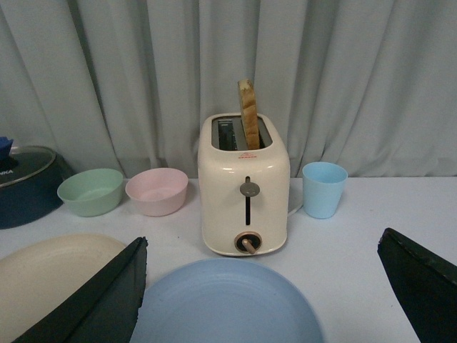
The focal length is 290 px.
The cream plate at x=43, y=273 doesn't move. Which way, right or left, does the blue plate at x=219, y=300 need to travel in the image to reach it? Return JSON.
Answer:
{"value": "left"}
quick one: does the cream plate at x=43, y=273 move right or left to get to the light blue cup? Return JSON.
Answer:
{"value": "right"}
Which vertical direction in the image is the blue plate at x=219, y=300 from the toaster? Answer up or down. Return JSON.
Answer:
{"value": "down"}
If you use the toaster as a reference, is the cream plate at x=43, y=273 on the left or the right in the photo? Return JSON.
Answer:
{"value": "left"}
Which vertical direction in the frame gets the blue plate at x=219, y=300 over to the light blue cup? Return JSON.
Answer:
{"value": "up"}
Does the light blue cup measure over 10 cm across? Return JSON.
Answer:
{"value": false}
On screen, is the toaster positioned down or up compared with the cream plate at x=43, y=273? Return JSON.
Answer:
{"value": "up"}
